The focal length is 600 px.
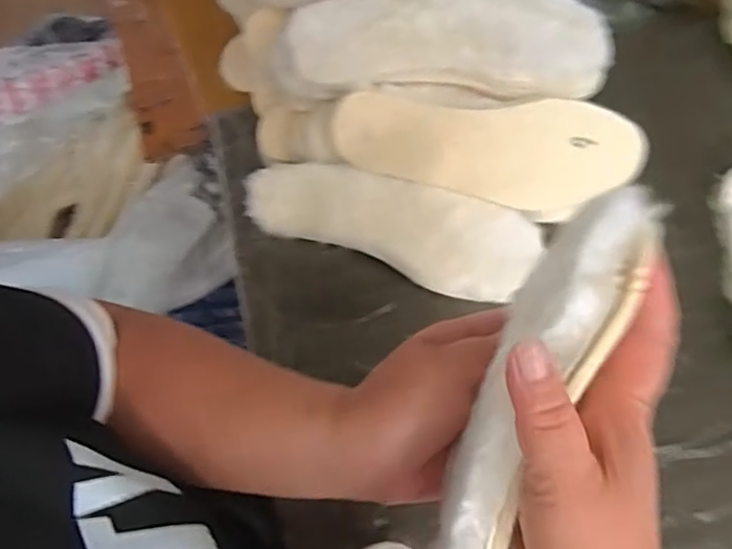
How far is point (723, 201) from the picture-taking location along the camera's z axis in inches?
21.81

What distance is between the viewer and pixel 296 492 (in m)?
0.332

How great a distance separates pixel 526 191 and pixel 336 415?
31.1 centimetres

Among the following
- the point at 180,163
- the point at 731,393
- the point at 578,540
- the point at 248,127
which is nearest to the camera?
the point at 578,540

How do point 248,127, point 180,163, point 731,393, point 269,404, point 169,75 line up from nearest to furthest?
1. point 269,404
2. point 731,393
3. point 248,127
4. point 169,75
5. point 180,163

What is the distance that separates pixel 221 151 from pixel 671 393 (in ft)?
1.594

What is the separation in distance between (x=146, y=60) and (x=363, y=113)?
16.08 inches

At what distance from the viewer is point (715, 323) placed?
50.6 cm

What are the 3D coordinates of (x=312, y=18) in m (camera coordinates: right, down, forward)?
(-0.045, -0.215, 0.498)

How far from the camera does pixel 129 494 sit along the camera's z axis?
0.895 ft

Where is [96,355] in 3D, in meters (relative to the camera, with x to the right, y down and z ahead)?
(-0.155, 0.046, 0.344)

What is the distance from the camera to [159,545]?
26.9 cm

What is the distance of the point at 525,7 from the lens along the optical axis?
506mm

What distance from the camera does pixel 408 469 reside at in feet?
0.975

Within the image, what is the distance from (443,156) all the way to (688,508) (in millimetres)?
326

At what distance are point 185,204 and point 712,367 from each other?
59.7 centimetres

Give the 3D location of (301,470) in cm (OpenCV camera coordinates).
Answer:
(-3.4, 10.3, 31.5)

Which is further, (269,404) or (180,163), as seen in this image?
(180,163)

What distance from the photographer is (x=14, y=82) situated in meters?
0.812

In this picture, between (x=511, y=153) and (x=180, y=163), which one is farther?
(x=180, y=163)

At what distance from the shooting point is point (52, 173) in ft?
3.006

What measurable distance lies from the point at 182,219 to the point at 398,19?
1.300 feet

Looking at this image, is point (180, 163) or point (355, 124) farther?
point (180, 163)
